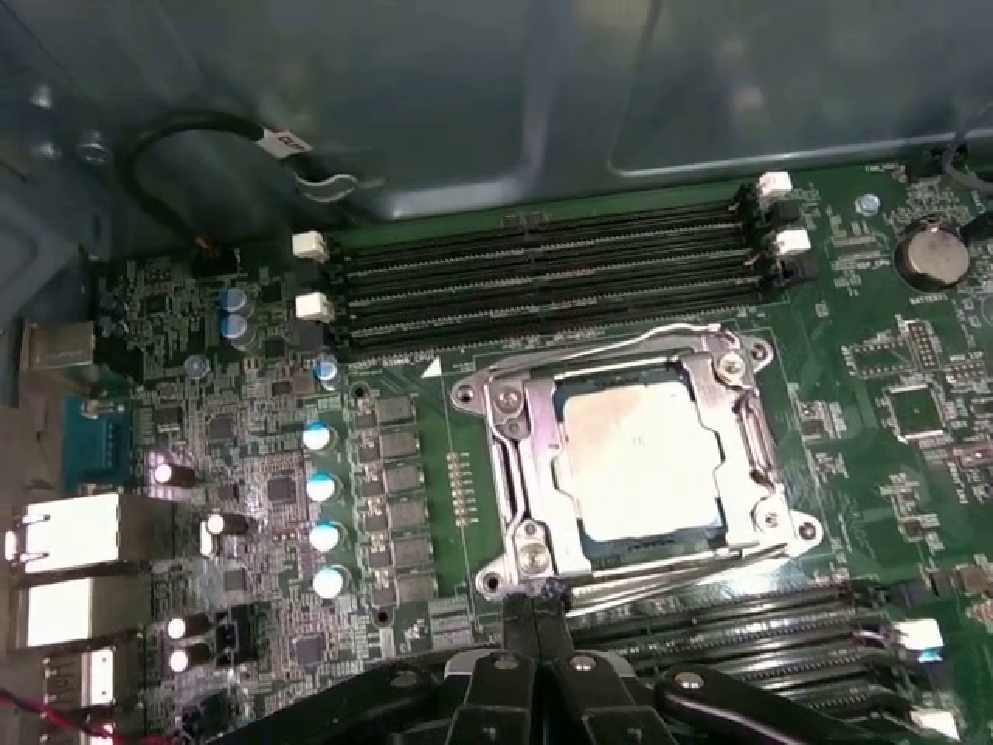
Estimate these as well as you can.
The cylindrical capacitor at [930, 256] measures 2.3 cm across.
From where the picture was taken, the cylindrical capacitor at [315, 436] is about 18.0 cm away.
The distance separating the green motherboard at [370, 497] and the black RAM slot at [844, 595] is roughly 14.1 cm.
